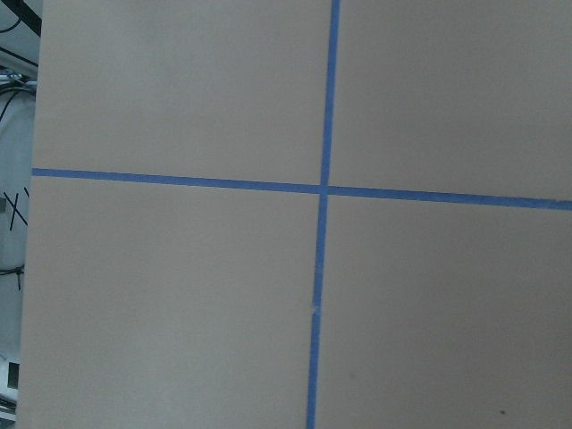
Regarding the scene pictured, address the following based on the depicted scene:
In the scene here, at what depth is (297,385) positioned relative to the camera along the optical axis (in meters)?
0.471

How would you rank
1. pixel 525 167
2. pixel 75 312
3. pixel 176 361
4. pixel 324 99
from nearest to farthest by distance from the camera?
pixel 525 167 → pixel 324 99 → pixel 176 361 → pixel 75 312

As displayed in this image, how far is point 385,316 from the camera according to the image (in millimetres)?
450

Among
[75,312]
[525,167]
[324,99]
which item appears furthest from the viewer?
[75,312]

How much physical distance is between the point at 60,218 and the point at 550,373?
59.7 cm

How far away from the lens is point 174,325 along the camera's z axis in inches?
19.94

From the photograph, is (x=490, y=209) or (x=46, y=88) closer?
(x=490, y=209)

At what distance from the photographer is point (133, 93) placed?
0.525 meters

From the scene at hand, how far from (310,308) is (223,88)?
27.8cm

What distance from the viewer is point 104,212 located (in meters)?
0.531

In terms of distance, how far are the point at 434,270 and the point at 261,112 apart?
26.2 centimetres

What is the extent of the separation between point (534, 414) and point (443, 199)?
234 mm

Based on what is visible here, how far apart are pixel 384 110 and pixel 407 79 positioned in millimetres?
40

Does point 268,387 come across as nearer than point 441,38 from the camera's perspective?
No

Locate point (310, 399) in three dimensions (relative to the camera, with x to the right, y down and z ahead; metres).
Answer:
(0.027, 0.206, 0.467)

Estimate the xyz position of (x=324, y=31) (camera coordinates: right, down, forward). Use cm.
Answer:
(4.3, -20.9, 47.0)

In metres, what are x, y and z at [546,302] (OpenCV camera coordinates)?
(0.260, 0.086, 0.414)

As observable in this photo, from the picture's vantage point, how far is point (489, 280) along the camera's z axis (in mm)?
427

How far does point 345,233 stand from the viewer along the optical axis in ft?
1.513

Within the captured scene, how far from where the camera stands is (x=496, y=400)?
1.391 feet

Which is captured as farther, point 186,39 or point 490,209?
point 186,39

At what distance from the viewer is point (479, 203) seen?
43.0 cm

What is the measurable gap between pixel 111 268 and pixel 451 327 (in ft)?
1.342
